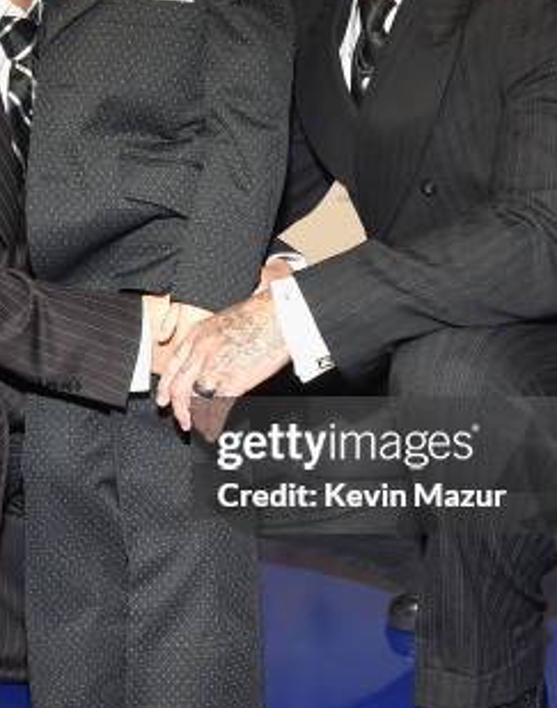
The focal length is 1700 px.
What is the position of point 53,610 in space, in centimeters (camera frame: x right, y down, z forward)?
(-31, 35, 237)

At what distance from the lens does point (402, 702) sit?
2574 mm

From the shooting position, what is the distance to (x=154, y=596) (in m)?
2.30

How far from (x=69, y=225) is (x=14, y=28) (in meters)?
0.33

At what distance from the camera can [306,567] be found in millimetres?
3173

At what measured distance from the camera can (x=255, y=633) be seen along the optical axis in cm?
234

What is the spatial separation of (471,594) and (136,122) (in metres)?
0.79

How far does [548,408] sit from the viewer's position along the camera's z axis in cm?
232

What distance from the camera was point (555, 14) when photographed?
2.40 metres

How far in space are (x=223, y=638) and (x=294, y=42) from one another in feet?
2.87

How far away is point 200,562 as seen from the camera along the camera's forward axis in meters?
2.30

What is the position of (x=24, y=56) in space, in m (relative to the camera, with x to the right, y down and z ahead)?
(-0.37, -0.43, 2.43)

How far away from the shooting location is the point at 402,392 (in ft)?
7.57

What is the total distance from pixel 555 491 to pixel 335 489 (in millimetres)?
579

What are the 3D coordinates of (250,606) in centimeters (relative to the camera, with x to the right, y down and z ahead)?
(-4, 34, 234)

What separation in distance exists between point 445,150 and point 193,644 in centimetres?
80

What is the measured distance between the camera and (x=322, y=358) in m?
2.32

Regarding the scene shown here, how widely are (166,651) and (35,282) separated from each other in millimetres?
525
